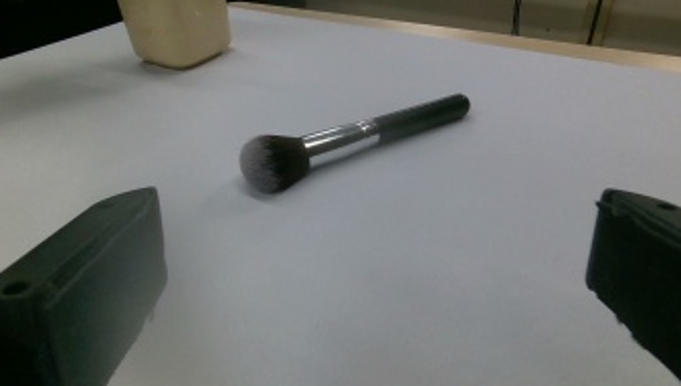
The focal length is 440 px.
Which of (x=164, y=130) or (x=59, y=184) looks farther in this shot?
(x=164, y=130)

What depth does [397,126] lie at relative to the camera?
0.286 metres

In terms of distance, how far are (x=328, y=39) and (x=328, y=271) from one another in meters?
0.331

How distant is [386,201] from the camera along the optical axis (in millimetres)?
245

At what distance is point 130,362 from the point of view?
0.175 m

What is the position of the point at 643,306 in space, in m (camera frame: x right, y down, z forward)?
(0.056, 0.021, 0.082)

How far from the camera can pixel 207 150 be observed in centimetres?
29.9

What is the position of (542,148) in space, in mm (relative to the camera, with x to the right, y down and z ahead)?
(127, -28, 277)

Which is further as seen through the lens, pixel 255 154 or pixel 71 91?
pixel 71 91

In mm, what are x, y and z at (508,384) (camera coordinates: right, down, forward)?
(59, 68, 159)

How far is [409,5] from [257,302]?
156.8 cm

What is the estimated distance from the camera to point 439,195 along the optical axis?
24.6 cm

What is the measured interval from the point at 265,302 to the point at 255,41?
0.362 metres

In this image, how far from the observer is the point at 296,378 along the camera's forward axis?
0.166 m

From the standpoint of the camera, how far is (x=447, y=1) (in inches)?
58.17

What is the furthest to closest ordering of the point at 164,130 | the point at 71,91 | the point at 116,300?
the point at 71,91
the point at 164,130
the point at 116,300

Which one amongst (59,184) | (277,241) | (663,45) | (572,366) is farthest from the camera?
(663,45)

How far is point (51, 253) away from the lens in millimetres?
65

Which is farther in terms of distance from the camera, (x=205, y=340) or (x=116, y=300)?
(x=205, y=340)

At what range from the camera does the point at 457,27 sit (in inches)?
59.39

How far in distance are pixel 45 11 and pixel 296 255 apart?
82.8 centimetres

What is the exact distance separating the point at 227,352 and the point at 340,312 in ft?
0.158

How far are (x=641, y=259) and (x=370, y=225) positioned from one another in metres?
0.155
